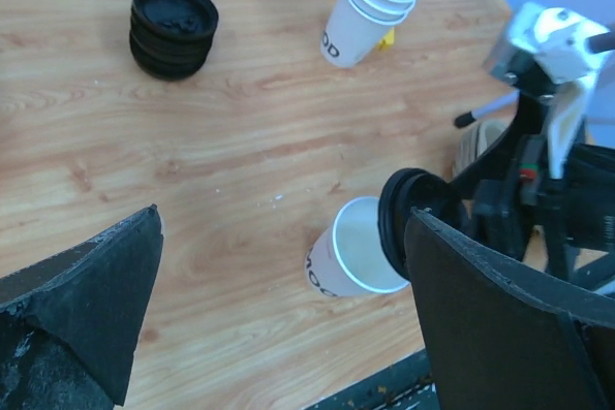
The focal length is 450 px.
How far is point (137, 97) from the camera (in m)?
0.51
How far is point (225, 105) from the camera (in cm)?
54.2
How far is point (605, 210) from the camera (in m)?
0.22
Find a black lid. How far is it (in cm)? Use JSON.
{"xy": [417, 190], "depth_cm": 33.3}
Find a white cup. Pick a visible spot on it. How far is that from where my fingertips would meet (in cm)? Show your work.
Where the fingertips would meet: pixel (282, 219), depth ≈ 14.9 cm
White cup: pixel (354, 33), depth ≈ 56.4 cm
Forward = object depth - fingertip depth = 56.4 - 14.9 = 41.5 cm
Right of the fingertips ≈ 8.6 cm
Down from the fingertips ≈ -18.5 cm
Straight-line distance = √(forward² + right² + down²) = √(41.5² + 8.6² + (-18.5)²) = 46.2 cm
